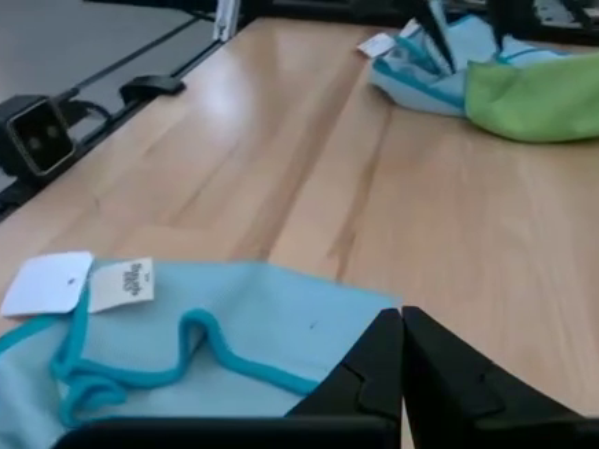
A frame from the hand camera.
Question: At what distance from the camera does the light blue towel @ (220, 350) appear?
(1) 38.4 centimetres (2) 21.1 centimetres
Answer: 2

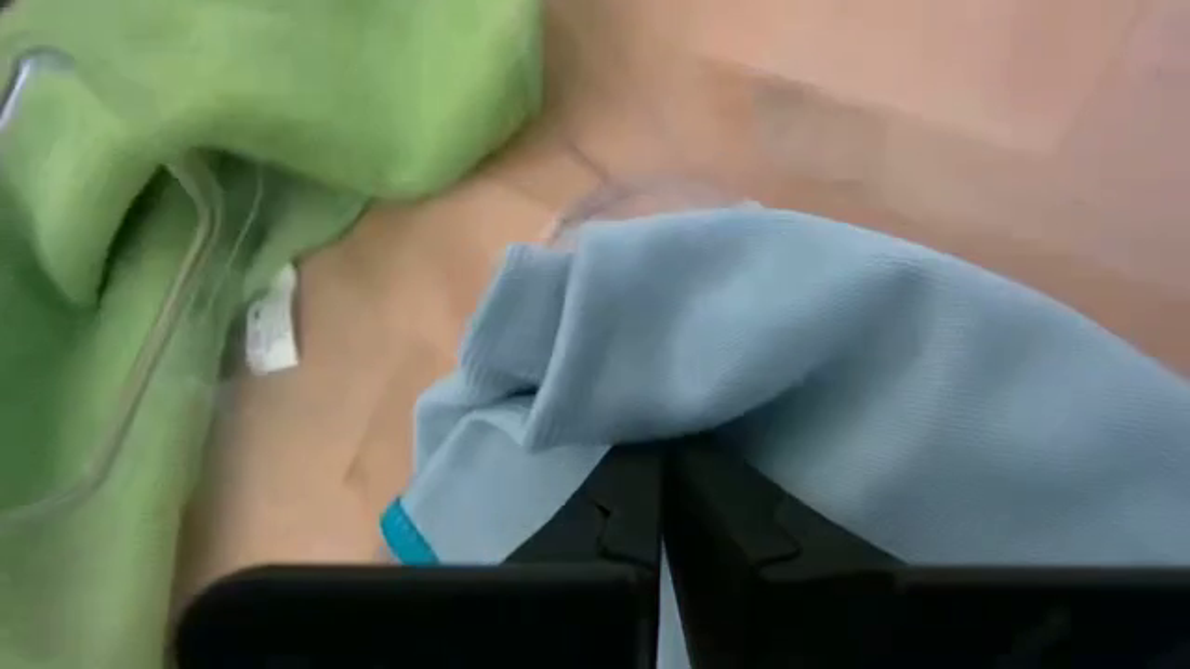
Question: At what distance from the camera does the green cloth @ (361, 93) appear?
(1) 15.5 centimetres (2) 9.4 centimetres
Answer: 1

